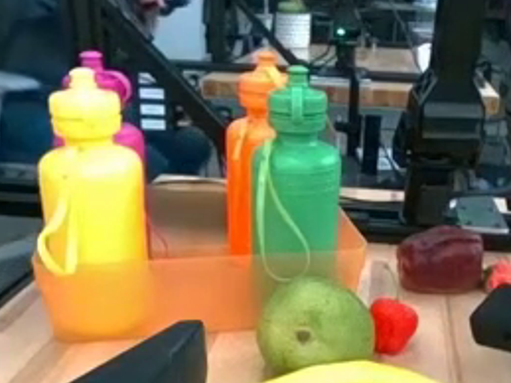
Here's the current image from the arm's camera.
Q1. If this photo were printed and then turned round through a full circle, which side would the strawberry @ x=395, y=318 be on, left or right?
A1. right

Q2. If the photo were cut along a vertical line running between the strawberry @ x=395, y=318 and the green pear, which piece would hold the strawberry @ x=395, y=318, the left or right one?
A2. right

